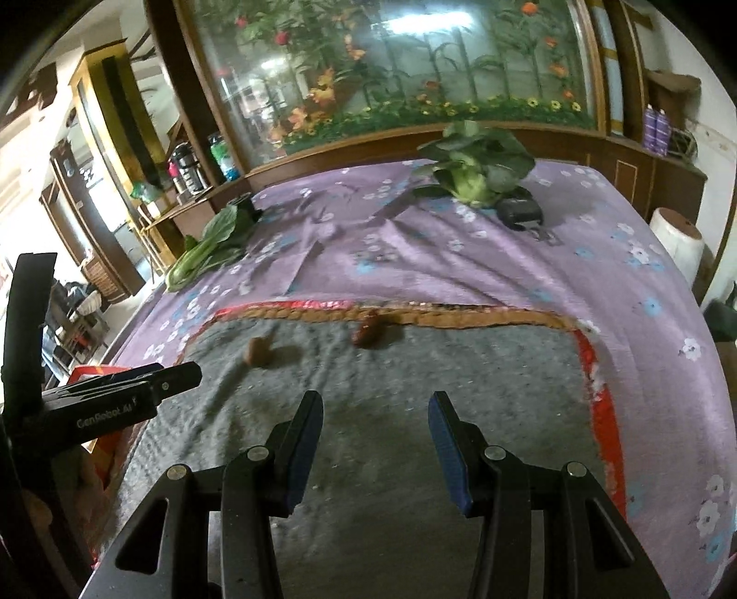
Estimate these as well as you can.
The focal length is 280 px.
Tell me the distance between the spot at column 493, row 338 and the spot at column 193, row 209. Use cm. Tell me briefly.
Approximately 174.4 centimeters.
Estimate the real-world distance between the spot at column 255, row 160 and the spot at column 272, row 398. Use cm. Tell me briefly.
~154.0 centimeters
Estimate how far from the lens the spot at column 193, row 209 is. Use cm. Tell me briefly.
132.0 centimeters from the camera.
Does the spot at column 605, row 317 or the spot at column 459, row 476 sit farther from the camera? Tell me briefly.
That would be the spot at column 605, row 317.
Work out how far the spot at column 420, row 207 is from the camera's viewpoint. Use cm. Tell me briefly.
Roughly 37.6 centimeters from the viewpoint.
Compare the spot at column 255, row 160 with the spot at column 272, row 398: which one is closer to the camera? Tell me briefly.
The spot at column 272, row 398 is nearer.
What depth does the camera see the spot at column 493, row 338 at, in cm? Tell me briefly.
Roughly 19.4 centimeters.
